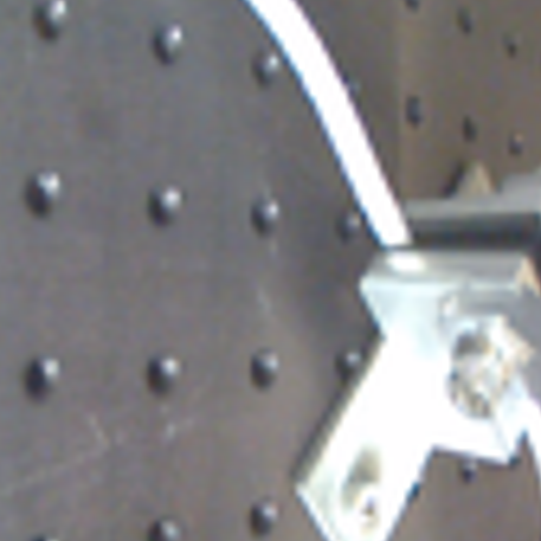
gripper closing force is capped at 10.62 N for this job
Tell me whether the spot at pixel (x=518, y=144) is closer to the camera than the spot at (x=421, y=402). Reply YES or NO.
NO

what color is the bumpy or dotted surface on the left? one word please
gray

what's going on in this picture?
a shiny angled metal bracket and a curved white strip sit in front of a dark panel covered in rows of small dots.

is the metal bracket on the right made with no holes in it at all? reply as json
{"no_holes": false, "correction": "the bracket has a hole visible in its lower arm"}

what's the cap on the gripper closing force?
the gripper closing force is capped at 10.62 N.

